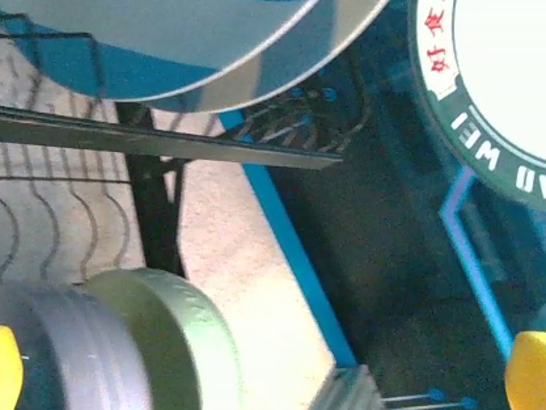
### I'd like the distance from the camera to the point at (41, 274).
about 39.5 cm

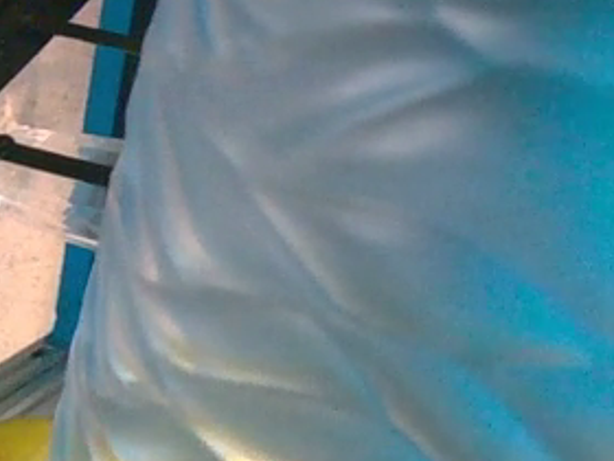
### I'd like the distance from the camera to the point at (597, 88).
about 5.3 cm

